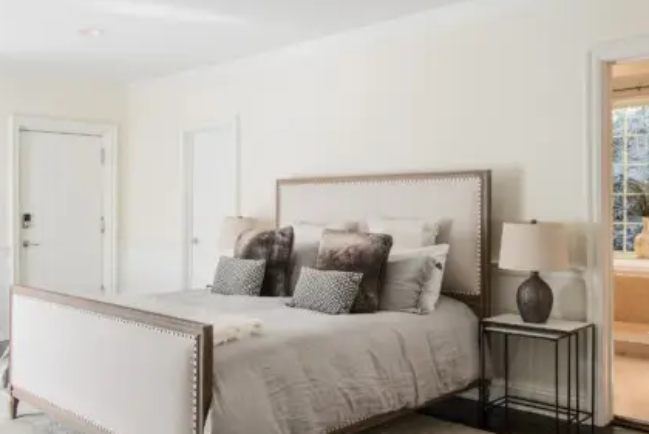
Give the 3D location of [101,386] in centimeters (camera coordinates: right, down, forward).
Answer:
(-101, 77, 294)

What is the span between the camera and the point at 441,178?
4229mm

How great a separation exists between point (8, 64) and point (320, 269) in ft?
11.7

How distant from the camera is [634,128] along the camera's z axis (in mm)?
6887

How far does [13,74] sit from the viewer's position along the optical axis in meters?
5.83

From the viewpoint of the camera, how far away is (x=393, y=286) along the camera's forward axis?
3.83 m

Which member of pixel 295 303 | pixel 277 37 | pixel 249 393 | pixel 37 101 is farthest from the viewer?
pixel 37 101

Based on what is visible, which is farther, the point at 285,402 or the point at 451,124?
the point at 451,124

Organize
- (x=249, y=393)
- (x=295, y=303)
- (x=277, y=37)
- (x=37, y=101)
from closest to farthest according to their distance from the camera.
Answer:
(x=249, y=393) < (x=295, y=303) < (x=277, y=37) < (x=37, y=101)

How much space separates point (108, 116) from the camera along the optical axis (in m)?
6.60

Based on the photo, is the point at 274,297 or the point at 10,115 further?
the point at 10,115

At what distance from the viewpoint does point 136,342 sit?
2.73 metres

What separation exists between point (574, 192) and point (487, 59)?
38.4 inches

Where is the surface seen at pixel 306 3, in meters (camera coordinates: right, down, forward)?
(-0.12, -1.34, 4.15)

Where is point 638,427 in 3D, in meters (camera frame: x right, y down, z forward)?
(1.69, 1.14, 3.74)

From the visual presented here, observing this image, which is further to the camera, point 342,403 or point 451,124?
point 451,124

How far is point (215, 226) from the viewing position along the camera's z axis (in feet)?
19.6

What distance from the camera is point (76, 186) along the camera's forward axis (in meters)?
6.35

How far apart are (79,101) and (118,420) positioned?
4.35 meters

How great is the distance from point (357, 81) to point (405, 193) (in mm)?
971

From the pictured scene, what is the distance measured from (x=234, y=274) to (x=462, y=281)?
1.43m

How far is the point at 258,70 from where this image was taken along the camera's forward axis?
18.0 feet

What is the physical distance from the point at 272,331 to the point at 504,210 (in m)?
1.83
